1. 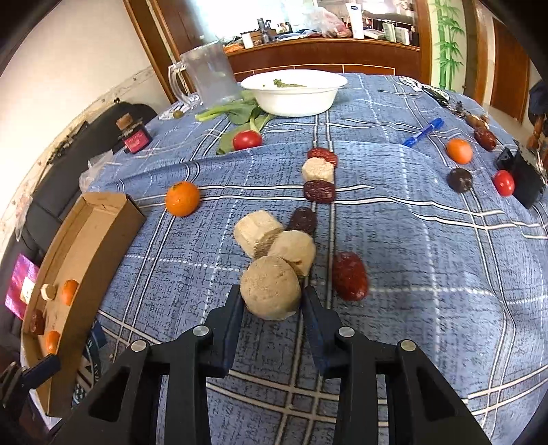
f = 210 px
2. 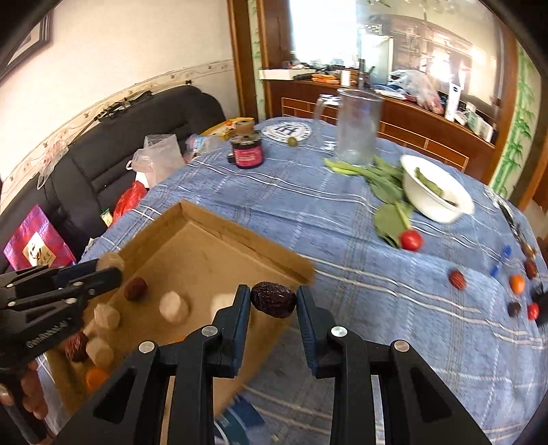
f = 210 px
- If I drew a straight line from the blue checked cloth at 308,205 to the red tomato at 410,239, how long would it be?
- 150 millimeters
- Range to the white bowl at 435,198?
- 221 millimeters
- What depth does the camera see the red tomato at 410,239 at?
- 219 millimeters
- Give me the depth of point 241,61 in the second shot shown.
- 988 millimeters
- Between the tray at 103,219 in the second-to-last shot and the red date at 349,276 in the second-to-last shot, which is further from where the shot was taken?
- the tray
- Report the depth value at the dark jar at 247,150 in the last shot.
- 351 millimeters
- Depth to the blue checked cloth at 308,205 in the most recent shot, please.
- 295 millimeters
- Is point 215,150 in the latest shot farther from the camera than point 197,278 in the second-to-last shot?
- yes
